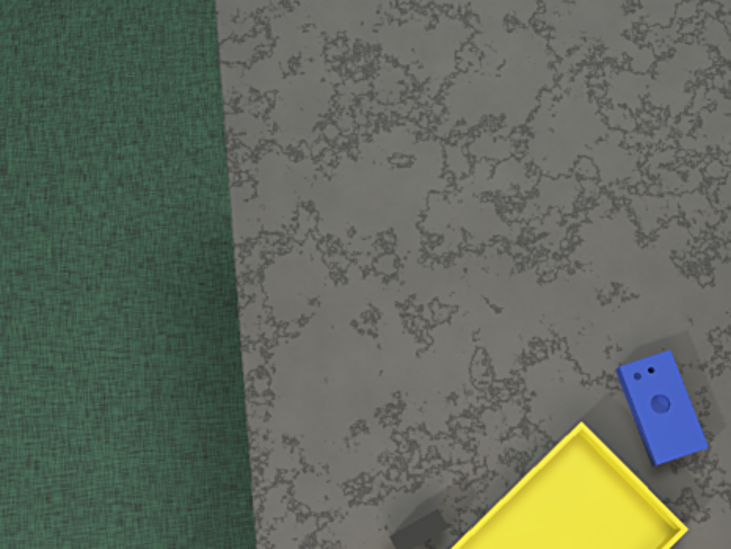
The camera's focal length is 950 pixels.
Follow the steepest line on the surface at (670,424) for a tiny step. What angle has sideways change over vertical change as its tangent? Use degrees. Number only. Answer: 90
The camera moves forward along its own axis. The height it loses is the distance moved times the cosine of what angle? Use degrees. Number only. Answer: 16
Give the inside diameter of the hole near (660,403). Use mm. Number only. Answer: 20
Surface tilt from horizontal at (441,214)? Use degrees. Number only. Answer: 0
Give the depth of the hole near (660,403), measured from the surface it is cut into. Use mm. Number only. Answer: 8
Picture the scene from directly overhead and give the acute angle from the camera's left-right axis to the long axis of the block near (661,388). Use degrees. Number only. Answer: 72
